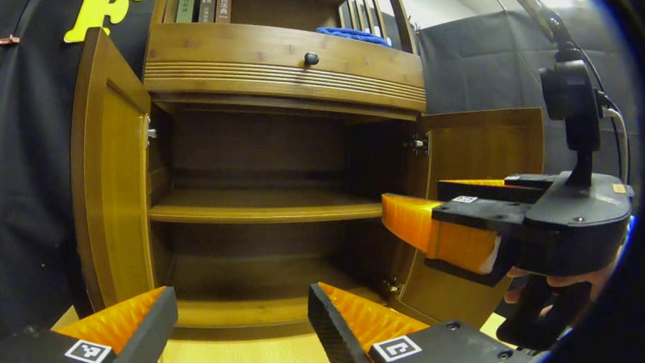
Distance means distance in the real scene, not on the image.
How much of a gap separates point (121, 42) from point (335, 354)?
98.0cm

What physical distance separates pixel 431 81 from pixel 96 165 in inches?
55.47

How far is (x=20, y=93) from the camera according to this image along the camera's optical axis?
386 millimetres

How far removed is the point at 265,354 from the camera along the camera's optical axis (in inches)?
18.91

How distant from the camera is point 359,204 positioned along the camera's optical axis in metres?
0.58

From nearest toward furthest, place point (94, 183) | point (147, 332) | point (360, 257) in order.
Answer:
point (147, 332) < point (94, 183) < point (360, 257)

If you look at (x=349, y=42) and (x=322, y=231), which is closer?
(x=349, y=42)

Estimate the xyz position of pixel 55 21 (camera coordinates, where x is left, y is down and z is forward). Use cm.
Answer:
(86.2, -64.8, 39.4)

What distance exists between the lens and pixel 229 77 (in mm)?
367

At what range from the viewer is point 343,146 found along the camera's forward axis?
845mm

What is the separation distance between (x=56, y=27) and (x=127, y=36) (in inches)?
12.29

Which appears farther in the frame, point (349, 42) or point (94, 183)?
point (349, 42)

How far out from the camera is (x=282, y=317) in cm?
54.3

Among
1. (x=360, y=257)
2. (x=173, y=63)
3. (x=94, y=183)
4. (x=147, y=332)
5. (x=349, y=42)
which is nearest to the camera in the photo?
(x=147, y=332)

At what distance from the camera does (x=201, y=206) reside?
1.485 feet

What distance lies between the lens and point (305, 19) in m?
0.77

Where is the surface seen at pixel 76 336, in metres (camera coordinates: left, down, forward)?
(0.089, 0.079, 0.055)

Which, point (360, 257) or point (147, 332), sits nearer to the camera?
point (147, 332)

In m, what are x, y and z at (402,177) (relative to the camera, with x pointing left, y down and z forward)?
(-0.185, -0.008, 0.591)

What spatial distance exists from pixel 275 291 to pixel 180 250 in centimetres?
33.1

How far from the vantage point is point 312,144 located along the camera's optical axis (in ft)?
2.63

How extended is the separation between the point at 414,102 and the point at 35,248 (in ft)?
4.04
